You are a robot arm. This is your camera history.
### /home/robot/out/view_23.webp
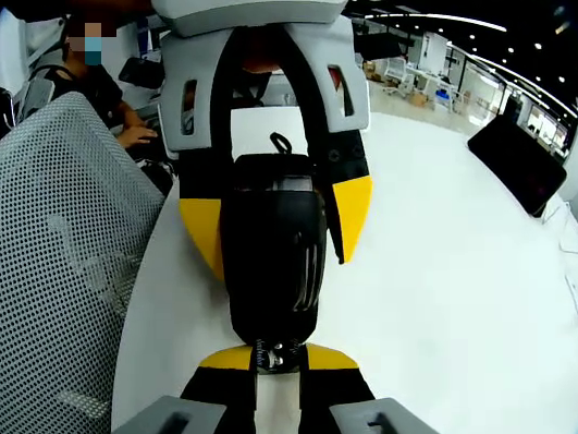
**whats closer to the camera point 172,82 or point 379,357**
Point 172,82.

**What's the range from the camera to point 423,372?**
Roughly 4.0in.

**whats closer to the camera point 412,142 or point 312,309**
Point 312,309.

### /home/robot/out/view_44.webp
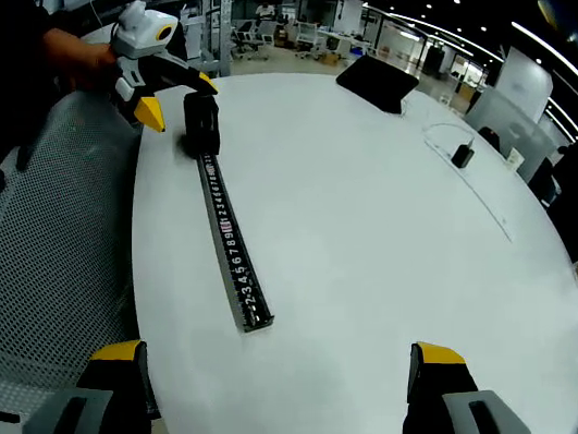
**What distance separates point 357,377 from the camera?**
Roughly 5.9in.

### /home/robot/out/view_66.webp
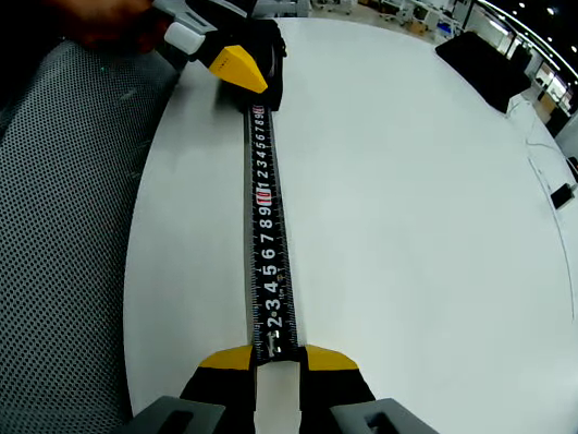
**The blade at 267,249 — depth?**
Roughly 5.0in.

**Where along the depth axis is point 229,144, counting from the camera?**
Roughly 7.2in.

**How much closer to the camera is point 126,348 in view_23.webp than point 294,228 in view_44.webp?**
5.5in.

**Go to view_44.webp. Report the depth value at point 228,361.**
Roughly 5.8in.

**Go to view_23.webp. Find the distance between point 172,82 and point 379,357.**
Roughly 7.4in.

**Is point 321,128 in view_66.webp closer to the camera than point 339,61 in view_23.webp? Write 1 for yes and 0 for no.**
0

